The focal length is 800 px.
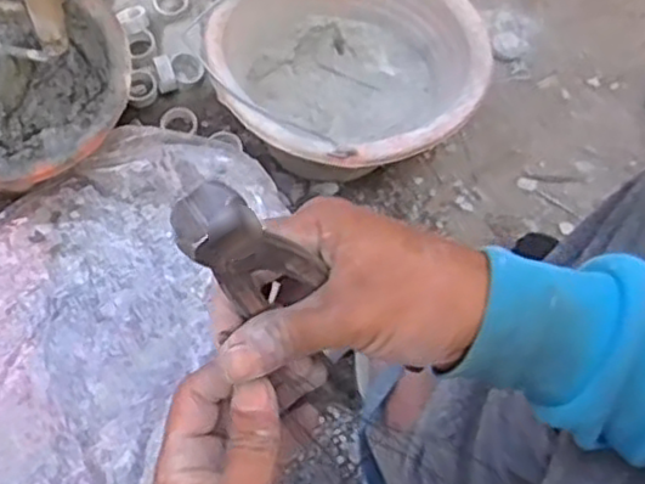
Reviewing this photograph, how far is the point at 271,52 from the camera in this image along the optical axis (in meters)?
0.88

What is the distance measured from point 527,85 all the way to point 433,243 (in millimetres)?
681

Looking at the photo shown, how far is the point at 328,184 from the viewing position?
2.898 feet

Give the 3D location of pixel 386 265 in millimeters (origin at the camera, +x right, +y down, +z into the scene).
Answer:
(25, 9, 337)

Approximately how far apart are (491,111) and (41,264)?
535mm

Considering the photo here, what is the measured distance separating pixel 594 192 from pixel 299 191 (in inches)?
12.48

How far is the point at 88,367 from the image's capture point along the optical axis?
74.2 cm

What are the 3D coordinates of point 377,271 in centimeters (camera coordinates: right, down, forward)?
(2.1, 1.2, 33.6)

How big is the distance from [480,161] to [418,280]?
0.63 m

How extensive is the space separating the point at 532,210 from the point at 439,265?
24.12 inches

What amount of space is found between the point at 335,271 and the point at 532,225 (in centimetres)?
61.5

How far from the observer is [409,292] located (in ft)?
1.10

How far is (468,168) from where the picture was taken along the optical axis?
93.5cm

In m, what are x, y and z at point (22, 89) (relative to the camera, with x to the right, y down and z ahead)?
(-0.315, -0.161, 0.793)

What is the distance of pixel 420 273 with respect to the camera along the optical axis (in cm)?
33.6

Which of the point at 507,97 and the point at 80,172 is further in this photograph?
the point at 507,97

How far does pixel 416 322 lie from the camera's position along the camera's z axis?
0.34 metres

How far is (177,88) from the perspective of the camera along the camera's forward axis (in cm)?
91.4

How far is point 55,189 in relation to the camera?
2.598 feet
